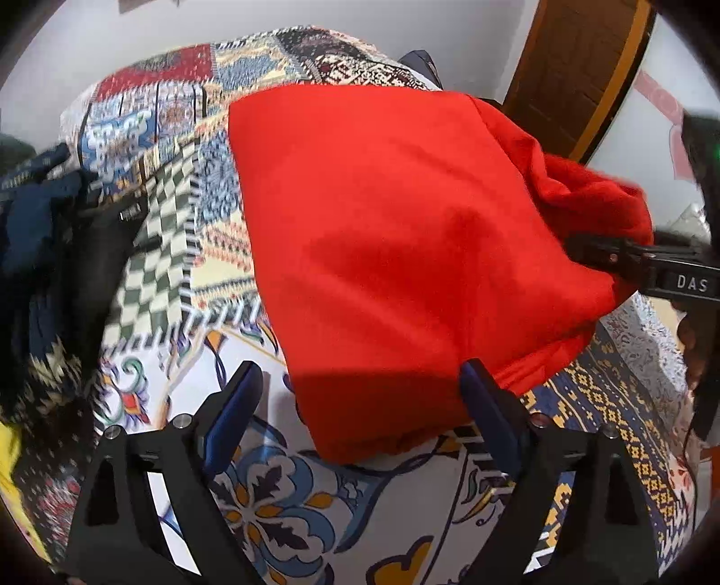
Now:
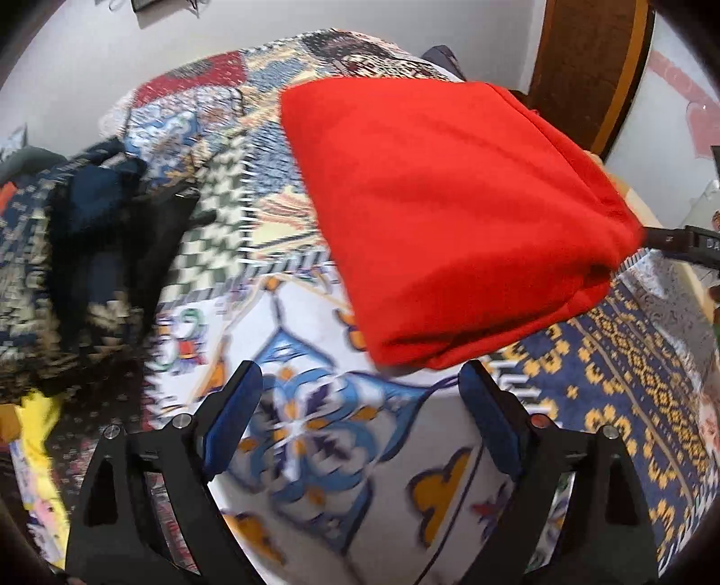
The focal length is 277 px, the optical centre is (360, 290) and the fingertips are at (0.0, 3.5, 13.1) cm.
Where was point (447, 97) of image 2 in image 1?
[421, 111]
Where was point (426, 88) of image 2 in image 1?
[400, 98]
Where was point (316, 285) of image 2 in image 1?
[262, 341]
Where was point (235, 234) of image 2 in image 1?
[178, 269]
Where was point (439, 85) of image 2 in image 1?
[415, 94]
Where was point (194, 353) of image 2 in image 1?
[139, 409]
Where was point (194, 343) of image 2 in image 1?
[138, 397]
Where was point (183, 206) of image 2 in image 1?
[127, 228]
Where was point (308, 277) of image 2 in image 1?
[252, 332]
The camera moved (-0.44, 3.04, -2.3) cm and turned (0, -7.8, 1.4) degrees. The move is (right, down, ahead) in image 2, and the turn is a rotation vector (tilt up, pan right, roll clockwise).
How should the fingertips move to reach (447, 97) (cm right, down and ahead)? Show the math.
In image 1: (421, 111)
Lens distortion: too large to triangulate
Estimated depth: about 17.8 cm
Right of the camera: about 7.1 cm
Down from the camera: about -15.7 cm
Offset = (right, down, depth) - fingertips = (7.1, -15.7, 17.8) - (0.0, 3.5, 13.1) = (7.1, -19.2, 4.7) cm
Would closing now pinch that exact spot? no
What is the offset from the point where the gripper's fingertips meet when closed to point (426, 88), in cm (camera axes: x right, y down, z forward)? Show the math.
In image 1: (400, 98)
Lens distortion: too large to triangulate
Estimated depth: about 18.4 cm
Right of the camera: about 5.6 cm
Down from the camera: about -17.1 cm
Offset = (right, down, depth) - fingertips = (5.6, -17.1, 18.4) - (0.0, 3.5, 13.1) = (5.6, -20.6, 5.3) cm
Would closing now pinch that exact spot? no
